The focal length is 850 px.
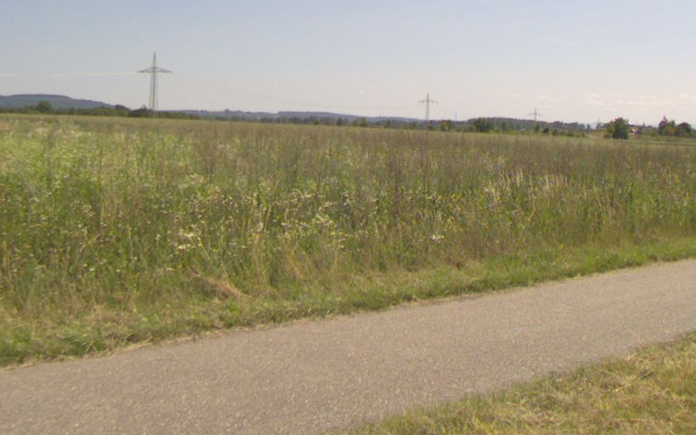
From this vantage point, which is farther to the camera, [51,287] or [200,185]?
[200,185]

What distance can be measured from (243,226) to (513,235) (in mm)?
4290

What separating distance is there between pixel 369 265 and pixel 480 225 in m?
2.44

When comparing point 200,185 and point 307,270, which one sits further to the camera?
point 200,185

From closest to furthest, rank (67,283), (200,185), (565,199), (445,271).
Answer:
(67,283)
(445,271)
(565,199)
(200,185)

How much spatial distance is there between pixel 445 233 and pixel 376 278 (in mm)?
2891

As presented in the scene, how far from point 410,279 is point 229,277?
2300mm

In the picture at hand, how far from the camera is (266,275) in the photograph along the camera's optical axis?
10.0 metres

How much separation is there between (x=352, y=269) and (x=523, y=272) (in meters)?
2.32

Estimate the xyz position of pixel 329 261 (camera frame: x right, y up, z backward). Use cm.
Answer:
(-24, -52, -1057)

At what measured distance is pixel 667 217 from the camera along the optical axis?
52.9 feet

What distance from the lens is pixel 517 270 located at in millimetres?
11323

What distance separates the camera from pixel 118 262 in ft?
33.9

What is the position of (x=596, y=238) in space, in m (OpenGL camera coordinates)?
(4.19, -0.33, -14.49)

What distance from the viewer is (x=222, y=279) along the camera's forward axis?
9.37 m

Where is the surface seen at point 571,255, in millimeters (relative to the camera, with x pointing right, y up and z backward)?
(3321, -531, -12782)

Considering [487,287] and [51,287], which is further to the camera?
[487,287]

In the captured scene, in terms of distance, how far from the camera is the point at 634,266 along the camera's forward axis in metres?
12.8

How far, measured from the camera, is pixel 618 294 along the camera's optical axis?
10500mm

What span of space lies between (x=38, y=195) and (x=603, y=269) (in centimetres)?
999

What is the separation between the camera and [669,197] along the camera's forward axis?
18.1m

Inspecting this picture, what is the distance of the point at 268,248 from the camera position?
11.5 metres

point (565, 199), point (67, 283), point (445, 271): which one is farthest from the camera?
point (565, 199)
